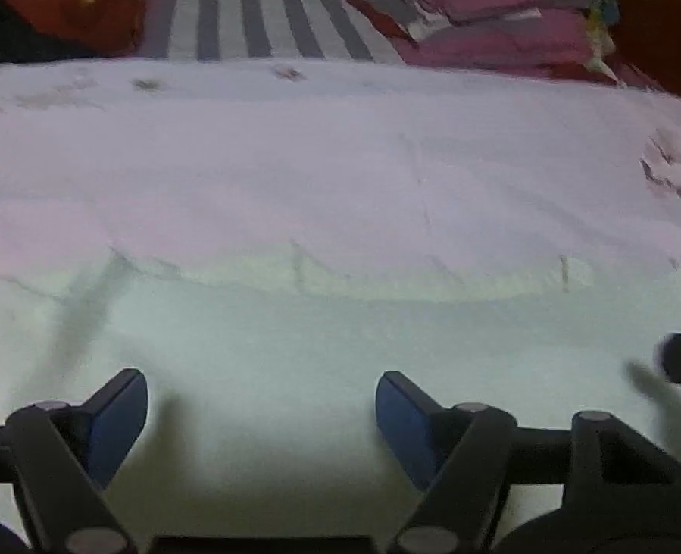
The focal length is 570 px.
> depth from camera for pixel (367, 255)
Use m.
0.269m
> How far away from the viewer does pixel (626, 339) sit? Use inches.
10.1in
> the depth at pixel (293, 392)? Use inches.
8.3in
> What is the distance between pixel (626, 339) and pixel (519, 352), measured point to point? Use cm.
6.6cm
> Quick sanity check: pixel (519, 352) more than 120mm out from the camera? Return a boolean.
true
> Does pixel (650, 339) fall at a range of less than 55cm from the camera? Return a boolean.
true
